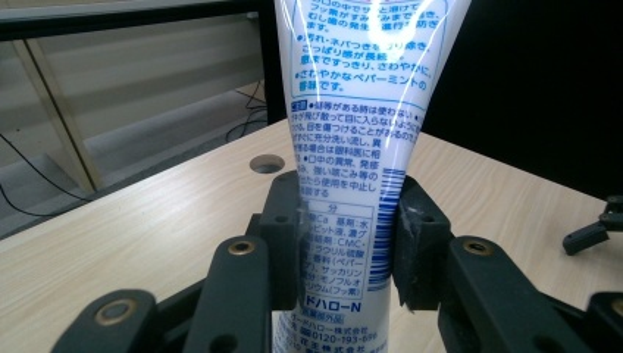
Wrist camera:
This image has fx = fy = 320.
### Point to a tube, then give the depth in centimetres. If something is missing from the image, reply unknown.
(360, 133), 8 cm

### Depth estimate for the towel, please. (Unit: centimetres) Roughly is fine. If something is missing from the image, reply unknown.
unknown

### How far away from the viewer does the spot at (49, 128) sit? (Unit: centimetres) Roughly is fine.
110

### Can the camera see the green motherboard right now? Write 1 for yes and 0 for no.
0

